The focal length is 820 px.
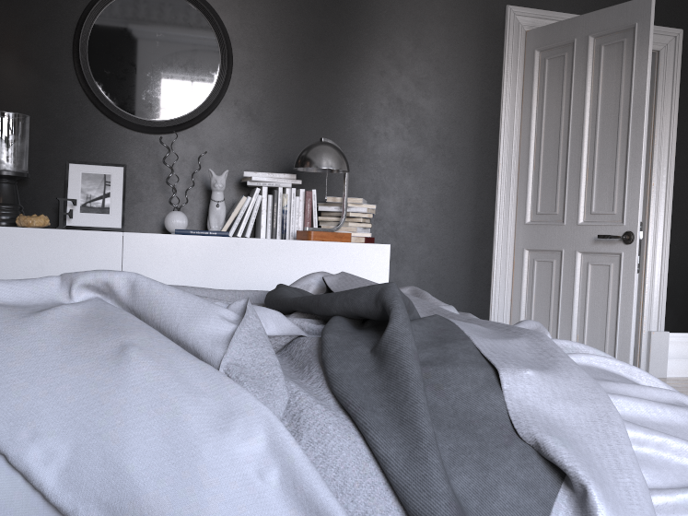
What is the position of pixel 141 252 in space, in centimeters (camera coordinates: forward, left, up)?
(437, 107, 3)

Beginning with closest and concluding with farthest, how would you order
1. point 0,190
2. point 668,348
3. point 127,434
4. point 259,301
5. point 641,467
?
point 127,434, point 641,467, point 259,301, point 0,190, point 668,348

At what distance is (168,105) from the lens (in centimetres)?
499

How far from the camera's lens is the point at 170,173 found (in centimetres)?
468

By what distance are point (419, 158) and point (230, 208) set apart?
1289 mm

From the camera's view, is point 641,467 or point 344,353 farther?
point 344,353

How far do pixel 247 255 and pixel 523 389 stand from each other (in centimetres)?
319

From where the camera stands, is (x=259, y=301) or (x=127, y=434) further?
(x=259, y=301)

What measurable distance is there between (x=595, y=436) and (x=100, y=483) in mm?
808

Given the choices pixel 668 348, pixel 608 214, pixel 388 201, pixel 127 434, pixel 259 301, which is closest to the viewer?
pixel 127 434

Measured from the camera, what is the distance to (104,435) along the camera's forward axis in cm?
126

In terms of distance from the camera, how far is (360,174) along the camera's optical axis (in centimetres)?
532

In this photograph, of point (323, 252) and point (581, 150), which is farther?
point (581, 150)

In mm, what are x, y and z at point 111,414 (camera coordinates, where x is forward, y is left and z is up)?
(1283, 361, -243)

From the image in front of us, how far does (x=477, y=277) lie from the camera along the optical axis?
5545 millimetres

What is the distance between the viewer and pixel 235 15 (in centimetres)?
510

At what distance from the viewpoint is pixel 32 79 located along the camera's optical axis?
4836mm

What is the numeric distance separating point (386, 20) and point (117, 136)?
6.10 ft

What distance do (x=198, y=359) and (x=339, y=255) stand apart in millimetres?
3220

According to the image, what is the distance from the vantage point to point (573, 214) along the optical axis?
16.8 feet

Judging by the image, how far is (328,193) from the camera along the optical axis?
5.28 m

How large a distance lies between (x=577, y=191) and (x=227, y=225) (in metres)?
2.18

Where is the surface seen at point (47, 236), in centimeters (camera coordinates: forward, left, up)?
(426, 152, 11)
